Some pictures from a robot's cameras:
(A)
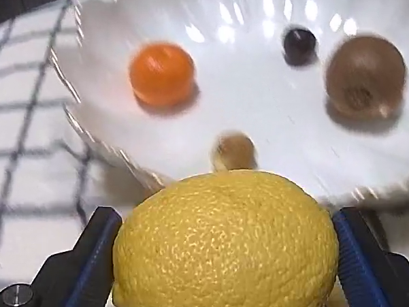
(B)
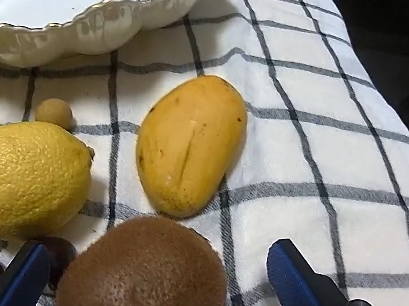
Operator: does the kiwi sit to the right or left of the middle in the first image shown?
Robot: right
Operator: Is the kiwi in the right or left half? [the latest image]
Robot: left
